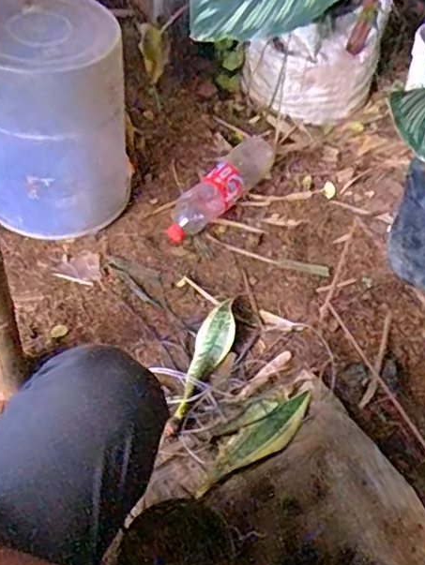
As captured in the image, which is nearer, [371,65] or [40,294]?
[40,294]

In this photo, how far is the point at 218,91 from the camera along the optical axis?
56.68 inches

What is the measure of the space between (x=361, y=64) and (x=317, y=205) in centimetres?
36.6

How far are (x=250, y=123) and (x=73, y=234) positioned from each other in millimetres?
568

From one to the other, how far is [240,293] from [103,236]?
30.4cm

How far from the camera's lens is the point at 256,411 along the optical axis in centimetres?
92.6

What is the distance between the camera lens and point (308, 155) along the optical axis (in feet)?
4.560

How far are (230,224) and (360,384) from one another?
45.1cm

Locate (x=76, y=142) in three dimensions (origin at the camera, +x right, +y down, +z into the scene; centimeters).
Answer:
(-24.4, -24.8, 106.1)

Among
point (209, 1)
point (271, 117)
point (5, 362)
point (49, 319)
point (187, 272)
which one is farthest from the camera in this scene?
point (271, 117)

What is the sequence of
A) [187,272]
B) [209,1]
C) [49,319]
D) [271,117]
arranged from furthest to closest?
[271,117], [187,272], [49,319], [209,1]

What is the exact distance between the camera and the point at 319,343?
103.2cm

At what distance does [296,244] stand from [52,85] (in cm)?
55.7

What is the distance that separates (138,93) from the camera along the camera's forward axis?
1.419m

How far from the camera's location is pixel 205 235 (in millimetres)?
1193

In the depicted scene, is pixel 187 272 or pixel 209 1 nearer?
pixel 209 1

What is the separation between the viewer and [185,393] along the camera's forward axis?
0.940 m

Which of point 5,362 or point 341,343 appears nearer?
point 5,362

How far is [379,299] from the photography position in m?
1.111

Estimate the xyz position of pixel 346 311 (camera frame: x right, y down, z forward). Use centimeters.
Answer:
(25.9, 5.7, 110.4)

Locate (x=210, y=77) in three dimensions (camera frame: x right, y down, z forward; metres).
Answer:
(-0.004, -0.485, 1.422)

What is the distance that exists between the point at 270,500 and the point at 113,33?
763 mm

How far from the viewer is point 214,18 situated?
585mm
